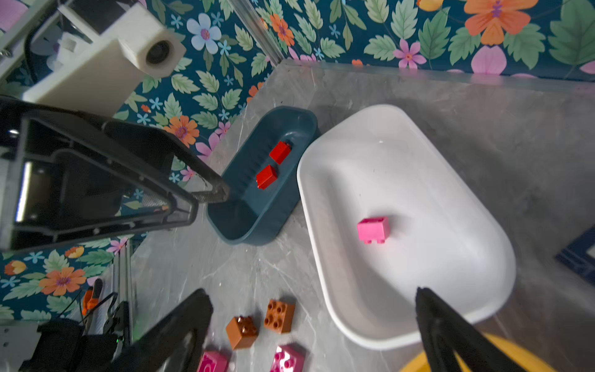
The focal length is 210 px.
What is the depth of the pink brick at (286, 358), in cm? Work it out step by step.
True size ≈ 3.7 cm
Edges: (273, 358), (303, 358)
Apparent size = 303 − 273 = 30 px
Distance from the camera = focal length × true size / apparent size = 210 × 3.7 / 30 = 25.9 cm
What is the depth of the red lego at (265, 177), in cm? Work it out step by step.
True size ≈ 4.6 cm
Edges: (257, 184), (275, 170)
Apparent size = √((275 − 257)² + (184 − 170)²) = 23 px
Distance from the camera = focal length × true size / apparent size = 210 × 4.6 / 23 = 42.0 cm
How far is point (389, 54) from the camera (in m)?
0.394
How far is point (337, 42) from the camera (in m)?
0.464
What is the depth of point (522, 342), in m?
0.175
